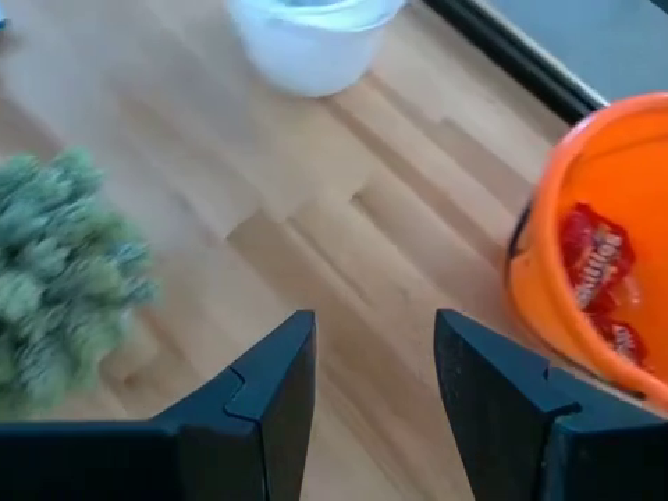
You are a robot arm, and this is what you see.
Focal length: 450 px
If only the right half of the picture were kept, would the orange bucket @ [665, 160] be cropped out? no
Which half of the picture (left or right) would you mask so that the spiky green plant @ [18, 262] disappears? left
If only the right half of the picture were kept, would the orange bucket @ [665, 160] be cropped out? no
